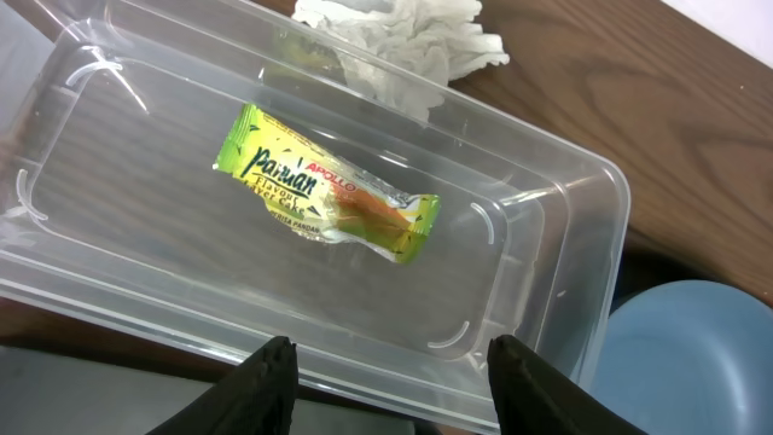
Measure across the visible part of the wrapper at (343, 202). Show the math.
Actual span ≈ 13.2 cm
Edge pixels: (224, 144), (423, 242)
Apparent span = √((423 - 224)² + (242 - 144)²) = 222 px
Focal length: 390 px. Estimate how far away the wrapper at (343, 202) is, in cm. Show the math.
Distance from the camera = focal length · actual span / apparent span = 390 · 13.2 / 222 = 23.2 cm
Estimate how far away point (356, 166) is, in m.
0.260
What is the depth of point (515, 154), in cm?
20.6
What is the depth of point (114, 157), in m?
0.232
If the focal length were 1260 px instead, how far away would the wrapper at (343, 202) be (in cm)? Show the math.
Distance from the camera = focal length · actual span / apparent span = 1260 · 13.2 / 222 = 74.9 cm
